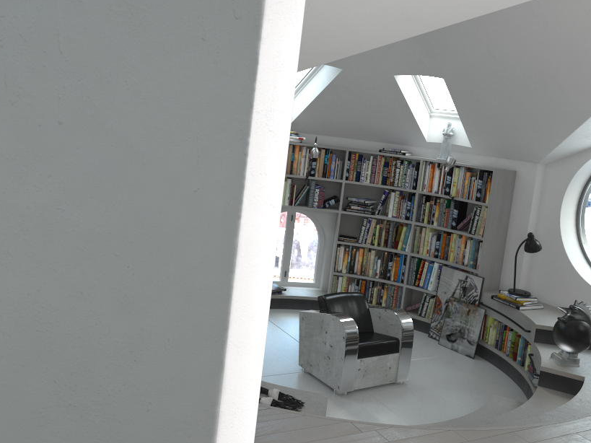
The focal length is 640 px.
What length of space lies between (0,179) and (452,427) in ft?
10.5

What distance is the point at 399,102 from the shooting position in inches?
281

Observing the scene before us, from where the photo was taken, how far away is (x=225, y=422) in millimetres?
2463

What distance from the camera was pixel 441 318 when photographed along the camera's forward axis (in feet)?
24.2

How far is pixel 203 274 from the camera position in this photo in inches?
90.5

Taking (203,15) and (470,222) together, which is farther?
(470,222)

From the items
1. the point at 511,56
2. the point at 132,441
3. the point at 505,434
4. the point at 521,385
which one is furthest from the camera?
the point at 521,385

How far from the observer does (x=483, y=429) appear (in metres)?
3.73

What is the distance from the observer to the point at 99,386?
2.20 metres

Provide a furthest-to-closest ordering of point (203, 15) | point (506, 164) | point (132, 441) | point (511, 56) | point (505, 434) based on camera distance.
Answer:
point (506, 164)
point (511, 56)
point (505, 434)
point (132, 441)
point (203, 15)

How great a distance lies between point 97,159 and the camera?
2.04 m

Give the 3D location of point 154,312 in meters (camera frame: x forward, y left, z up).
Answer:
(2.24, 0.48, -0.31)

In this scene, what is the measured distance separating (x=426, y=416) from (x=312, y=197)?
10.4 feet

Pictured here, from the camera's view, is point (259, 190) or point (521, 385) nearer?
point (259, 190)

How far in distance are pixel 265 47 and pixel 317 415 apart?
7.36 feet

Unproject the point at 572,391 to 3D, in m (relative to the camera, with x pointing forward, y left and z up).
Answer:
(5.33, -2.29, -1.40)

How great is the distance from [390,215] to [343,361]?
2.69 metres

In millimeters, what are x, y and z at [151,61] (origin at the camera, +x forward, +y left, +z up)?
(2061, 468, 519)

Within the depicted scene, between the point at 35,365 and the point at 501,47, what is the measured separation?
4.54 m

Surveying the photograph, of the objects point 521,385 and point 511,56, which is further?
point 521,385

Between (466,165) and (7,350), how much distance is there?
5.96 m

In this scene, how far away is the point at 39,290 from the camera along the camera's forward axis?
204 centimetres

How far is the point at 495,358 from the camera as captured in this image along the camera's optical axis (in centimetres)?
681
